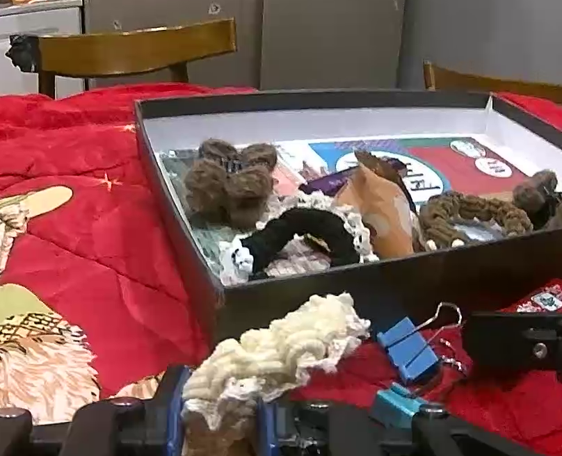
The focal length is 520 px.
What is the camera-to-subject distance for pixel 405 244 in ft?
0.791

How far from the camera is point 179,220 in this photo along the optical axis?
20.7cm

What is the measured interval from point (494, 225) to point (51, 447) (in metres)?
0.252

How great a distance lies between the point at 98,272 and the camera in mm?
238

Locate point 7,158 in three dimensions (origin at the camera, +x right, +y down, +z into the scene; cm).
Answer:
(-20.3, -5.5, 35.0)

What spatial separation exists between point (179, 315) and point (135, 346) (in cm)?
2.6

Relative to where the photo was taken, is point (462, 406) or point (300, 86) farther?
point (300, 86)

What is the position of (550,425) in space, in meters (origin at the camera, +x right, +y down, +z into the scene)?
(0.108, 0.075, 0.174)

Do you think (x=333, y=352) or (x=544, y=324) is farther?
(x=544, y=324)

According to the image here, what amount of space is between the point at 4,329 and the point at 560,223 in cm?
28.2

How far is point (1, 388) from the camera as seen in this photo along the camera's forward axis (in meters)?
0.165

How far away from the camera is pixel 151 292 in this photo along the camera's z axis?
0.228m

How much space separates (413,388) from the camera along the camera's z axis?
19.0 centimetres

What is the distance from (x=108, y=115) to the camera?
1.374 feet

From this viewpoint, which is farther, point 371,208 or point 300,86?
point 300,86

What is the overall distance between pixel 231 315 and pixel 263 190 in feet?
0.314

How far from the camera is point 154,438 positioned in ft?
0.310

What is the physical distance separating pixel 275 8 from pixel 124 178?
3.861 ft

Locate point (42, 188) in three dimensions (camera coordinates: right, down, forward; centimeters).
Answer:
(-15.3, -2.7, 31.2)

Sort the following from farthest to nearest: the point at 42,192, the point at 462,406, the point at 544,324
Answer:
the point at 42,192 → the point at 462,406 → the point at 544,324

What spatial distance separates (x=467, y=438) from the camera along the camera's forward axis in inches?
3.43

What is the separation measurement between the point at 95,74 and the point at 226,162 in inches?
33.53

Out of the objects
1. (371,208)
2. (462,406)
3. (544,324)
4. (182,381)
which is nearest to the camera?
(182,381)
